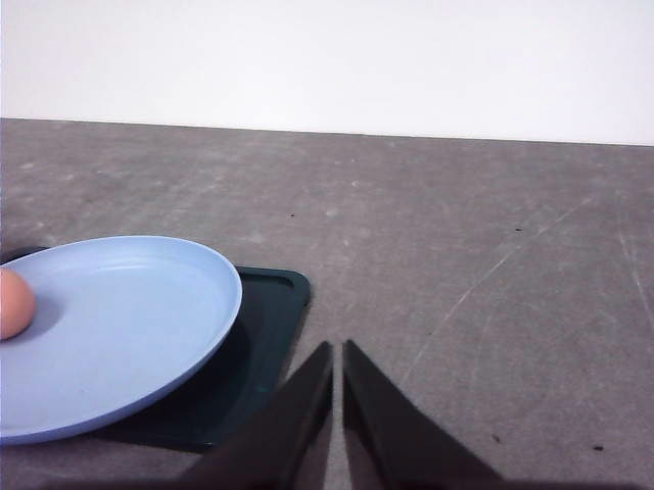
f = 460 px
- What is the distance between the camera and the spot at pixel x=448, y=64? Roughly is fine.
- 643 mm.
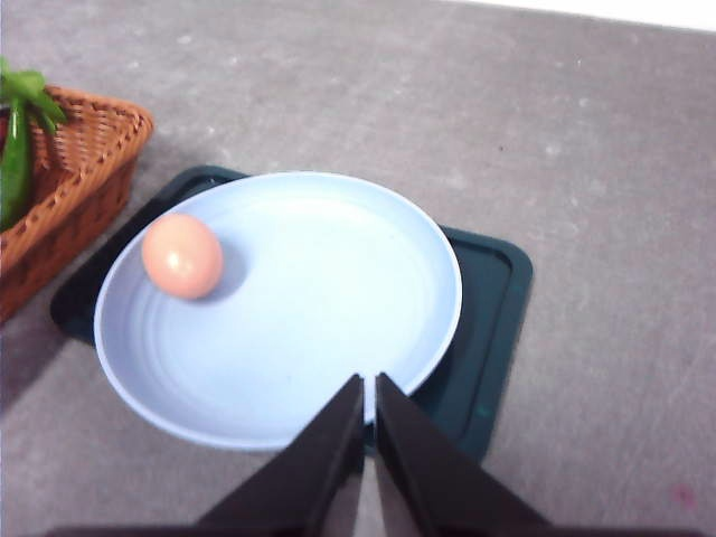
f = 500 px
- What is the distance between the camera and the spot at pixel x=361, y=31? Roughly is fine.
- 557 mm.
